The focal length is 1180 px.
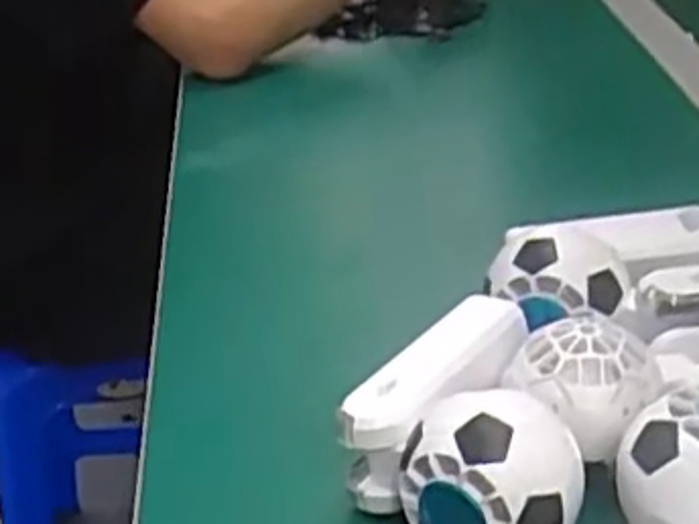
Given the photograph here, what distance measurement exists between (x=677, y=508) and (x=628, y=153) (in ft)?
2.04

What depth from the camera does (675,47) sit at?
1254 millimetres

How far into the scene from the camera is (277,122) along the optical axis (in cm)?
79.5

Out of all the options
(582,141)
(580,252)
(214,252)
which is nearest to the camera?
(580,252)

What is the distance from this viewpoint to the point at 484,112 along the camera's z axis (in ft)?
3.12

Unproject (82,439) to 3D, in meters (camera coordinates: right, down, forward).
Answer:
(-0.332, 0.221, 1.468)

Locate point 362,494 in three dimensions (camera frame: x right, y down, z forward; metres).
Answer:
(0.005, 0.088, 0.441)

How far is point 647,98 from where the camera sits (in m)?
0.97

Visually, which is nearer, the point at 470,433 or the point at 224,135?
the point at 470,433

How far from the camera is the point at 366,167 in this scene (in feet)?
2.89

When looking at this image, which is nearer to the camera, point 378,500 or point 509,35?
point 378,500

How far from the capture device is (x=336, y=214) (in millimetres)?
895

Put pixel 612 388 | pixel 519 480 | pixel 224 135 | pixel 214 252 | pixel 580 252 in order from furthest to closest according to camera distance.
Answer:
1. pixel 214 252
2. pixel 224 135
3. pixel 580 252
4. pixel 612 388
5. pixel 519 480

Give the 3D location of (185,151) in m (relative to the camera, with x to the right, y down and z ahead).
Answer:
(-0.108, -0.072, 0.797)

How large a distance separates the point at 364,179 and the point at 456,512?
0.51 m

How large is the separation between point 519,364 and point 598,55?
1.924 feet

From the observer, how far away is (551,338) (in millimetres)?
457

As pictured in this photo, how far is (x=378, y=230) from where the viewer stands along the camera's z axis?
932 millimetres

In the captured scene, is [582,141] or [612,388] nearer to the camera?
[612,388]

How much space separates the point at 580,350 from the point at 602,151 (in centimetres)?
54.3

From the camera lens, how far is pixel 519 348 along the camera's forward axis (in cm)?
48.4

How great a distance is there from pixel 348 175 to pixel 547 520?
51.1cm

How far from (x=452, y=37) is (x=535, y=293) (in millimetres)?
543
